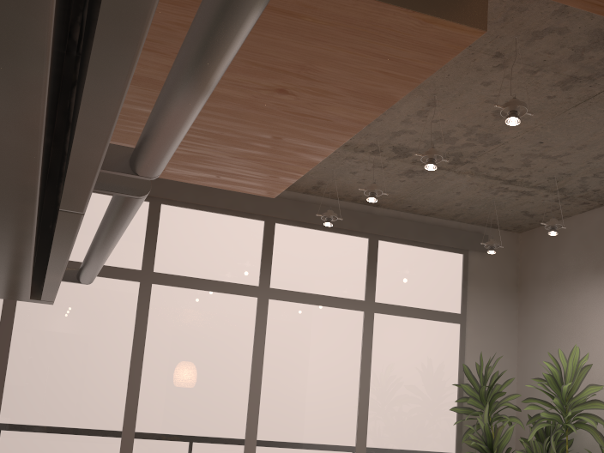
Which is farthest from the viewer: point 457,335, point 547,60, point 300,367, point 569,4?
point 457,335

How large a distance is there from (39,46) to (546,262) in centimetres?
732

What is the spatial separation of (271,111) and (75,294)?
352 cm

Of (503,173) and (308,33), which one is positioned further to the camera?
(503,173)

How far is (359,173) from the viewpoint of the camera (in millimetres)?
6260

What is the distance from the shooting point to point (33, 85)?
1.10 feet

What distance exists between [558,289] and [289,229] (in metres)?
2.55

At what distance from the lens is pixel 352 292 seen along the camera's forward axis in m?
6.90

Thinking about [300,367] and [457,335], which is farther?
[457,335]

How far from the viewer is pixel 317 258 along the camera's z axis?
6844mm

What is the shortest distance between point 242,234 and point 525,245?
2905 millimetres

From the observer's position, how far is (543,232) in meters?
7.32

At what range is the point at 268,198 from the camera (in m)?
6.75

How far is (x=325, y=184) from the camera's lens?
6.63m

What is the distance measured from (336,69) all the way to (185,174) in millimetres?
1555

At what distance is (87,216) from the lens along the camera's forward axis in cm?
622

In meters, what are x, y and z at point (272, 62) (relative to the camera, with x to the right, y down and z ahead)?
(-0.10, -0.58, 2.72)

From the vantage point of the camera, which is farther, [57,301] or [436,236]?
[436,236]

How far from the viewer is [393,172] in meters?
6.16

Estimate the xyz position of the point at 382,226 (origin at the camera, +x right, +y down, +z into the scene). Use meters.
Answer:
(0.75, 0.00, 7.09)

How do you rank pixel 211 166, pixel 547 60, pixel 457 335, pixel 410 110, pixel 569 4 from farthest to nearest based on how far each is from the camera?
pixel 457 335 > pixel 410 110 > pixel 547 60 > pixel 211 166 > pixel 569 4

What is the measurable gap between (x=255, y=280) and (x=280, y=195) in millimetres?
829

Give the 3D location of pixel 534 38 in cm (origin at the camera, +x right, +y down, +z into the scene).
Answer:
(119, -96, 395)
